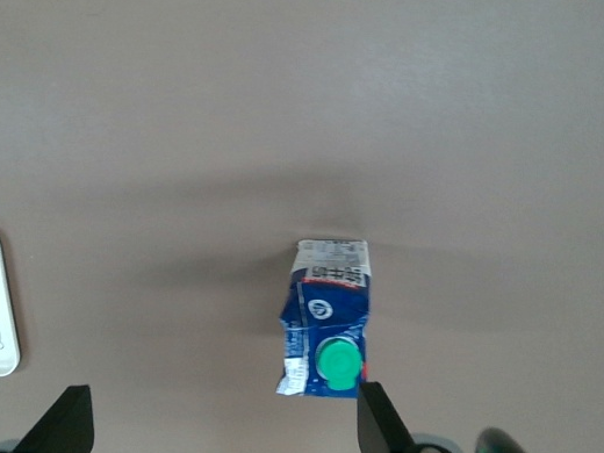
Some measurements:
Q: Someone mistakenly called the smaller of these two the bigger one. Which did they call bigger, the green cap at (338, 356) or the blue carton at (325, 311)?
A: the green cap
Q: If you wanted to hide one of these under the other, which would go on top, the green cap at (338, 356) or the blue carton at (325, 311)?
A: the blue carton
